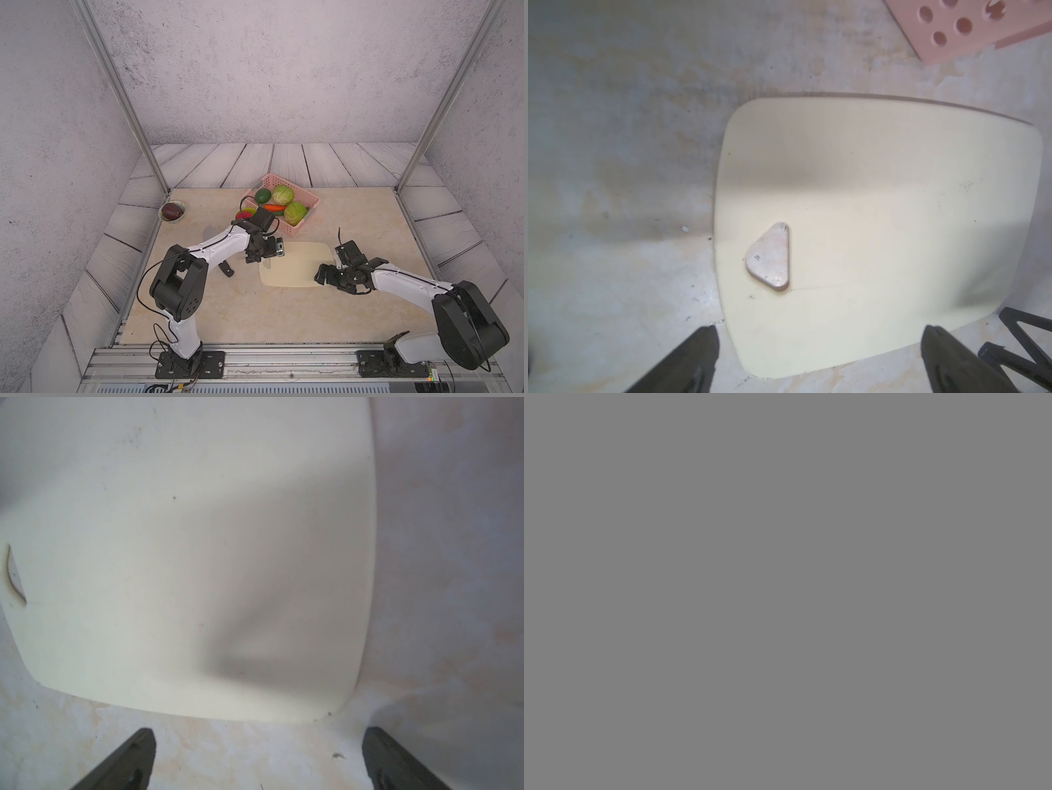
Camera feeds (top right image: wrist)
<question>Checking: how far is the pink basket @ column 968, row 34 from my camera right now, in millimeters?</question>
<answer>About 103 mm.</answer>
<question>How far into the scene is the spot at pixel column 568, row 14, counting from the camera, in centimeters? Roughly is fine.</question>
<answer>About 10 cm.</answer>
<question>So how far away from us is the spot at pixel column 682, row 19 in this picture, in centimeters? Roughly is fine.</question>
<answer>About 11 cm.</answer>
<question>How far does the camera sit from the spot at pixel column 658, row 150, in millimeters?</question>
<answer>About 119 mm.</answer>
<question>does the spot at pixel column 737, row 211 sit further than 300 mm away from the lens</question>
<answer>Nope.</answer>
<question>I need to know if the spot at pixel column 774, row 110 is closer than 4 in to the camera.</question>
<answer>Nope.</answer>
